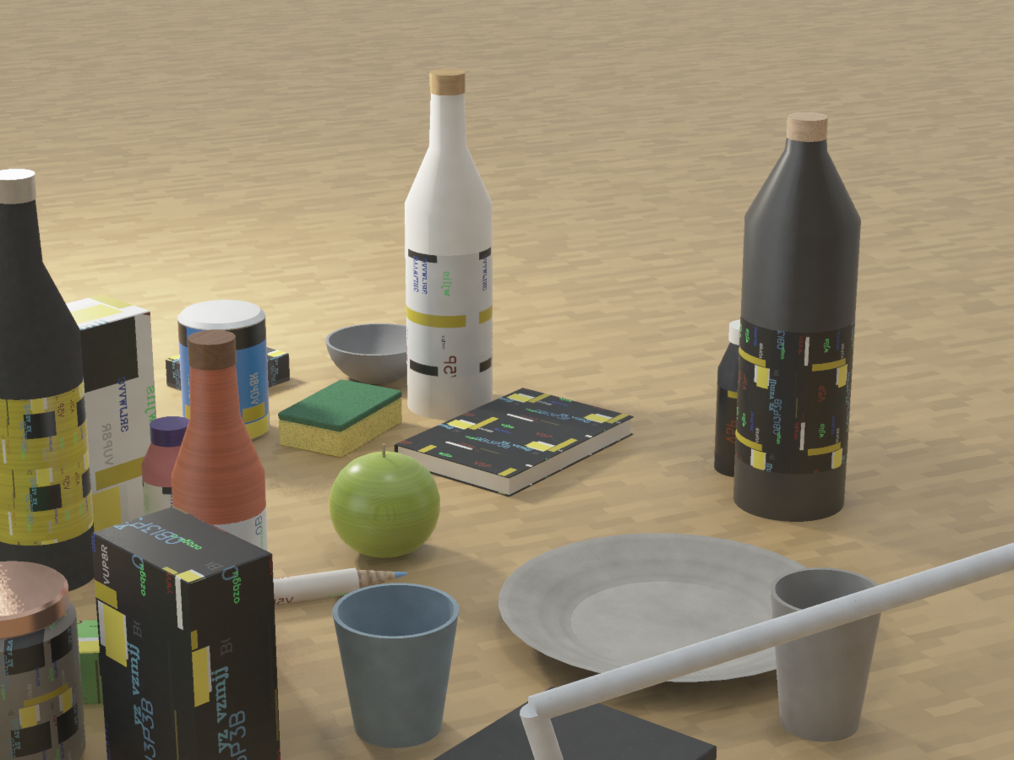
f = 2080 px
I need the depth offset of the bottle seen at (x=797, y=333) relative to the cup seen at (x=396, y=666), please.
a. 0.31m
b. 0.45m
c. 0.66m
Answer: a. 0.31m
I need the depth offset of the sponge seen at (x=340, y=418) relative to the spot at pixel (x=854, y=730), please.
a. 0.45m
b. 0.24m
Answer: a. 0.45m
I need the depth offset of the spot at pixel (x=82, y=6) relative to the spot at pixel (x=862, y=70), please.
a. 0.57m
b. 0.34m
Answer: a. 0.57m
